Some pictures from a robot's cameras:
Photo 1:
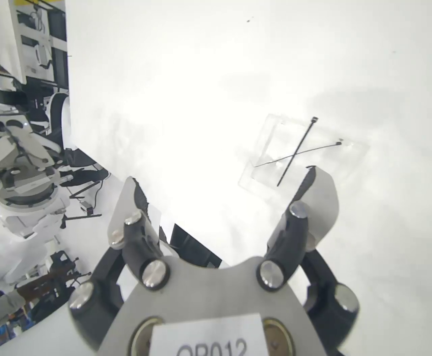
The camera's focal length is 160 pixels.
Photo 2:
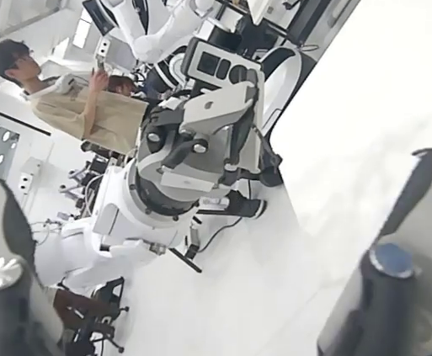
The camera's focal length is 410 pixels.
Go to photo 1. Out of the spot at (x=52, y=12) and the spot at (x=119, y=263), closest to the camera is the spot at (x=119, y=263).
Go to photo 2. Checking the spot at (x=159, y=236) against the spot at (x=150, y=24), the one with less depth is the spot at (x=159, y=236).
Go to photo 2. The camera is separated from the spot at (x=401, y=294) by 7 centimetres.
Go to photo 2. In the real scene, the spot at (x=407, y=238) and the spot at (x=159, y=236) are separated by 31 centimetres, point to point.
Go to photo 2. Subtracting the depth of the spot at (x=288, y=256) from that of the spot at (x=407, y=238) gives -176 centimetres.
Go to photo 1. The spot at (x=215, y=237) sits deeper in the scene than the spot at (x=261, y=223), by 5 centimetres.
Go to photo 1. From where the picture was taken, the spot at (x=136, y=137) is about 35 centimetres away.
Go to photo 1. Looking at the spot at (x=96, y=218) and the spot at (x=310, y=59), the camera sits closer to the spot at (x=310, y=59).
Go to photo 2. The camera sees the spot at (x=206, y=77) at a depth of 33 centimetres.
